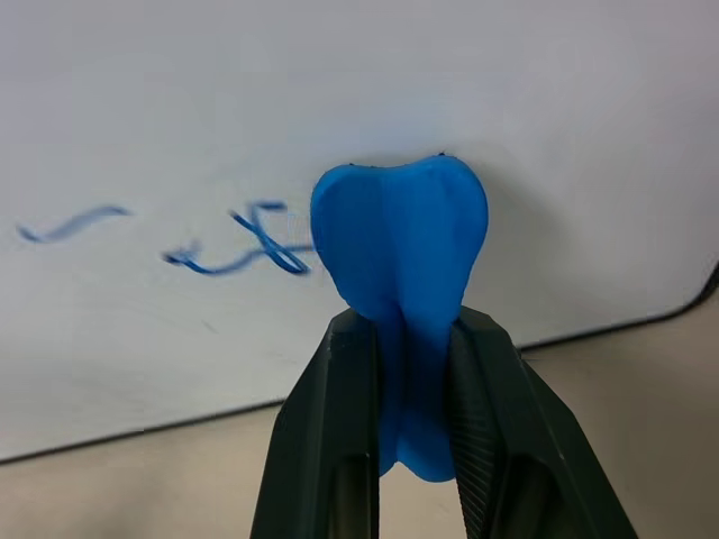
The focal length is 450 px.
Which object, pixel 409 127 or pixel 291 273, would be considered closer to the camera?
pixel 409 127

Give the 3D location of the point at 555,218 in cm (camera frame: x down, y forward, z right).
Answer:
(-1.2, 10.2, 4.7)

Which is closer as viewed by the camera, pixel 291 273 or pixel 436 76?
pixel 436 76

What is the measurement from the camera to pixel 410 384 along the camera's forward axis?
87mm

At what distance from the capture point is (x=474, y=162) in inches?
3.55

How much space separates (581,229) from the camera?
105 mm

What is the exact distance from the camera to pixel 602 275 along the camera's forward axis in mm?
116

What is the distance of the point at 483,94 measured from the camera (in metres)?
0.08

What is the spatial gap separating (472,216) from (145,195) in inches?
2.63

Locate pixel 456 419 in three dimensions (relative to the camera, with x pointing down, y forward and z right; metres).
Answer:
(0.026, 0.077, 0.018)

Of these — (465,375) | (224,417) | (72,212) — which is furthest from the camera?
(224,417)

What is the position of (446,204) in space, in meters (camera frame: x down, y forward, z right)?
(-0.011, 0.079, 0.016)

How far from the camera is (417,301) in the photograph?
3.22 inches

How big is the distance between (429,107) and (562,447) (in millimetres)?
60

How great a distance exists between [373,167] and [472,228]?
21 millimetres

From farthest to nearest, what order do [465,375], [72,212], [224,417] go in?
[224,417] > [72,212] > [465,375]

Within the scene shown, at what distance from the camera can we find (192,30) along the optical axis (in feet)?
0.23

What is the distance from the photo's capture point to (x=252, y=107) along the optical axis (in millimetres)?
79

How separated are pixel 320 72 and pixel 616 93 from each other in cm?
5.6

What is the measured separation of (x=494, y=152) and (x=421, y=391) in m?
0.05

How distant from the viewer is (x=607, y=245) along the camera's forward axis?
10.9 cm

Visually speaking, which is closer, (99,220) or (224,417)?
(99,220)
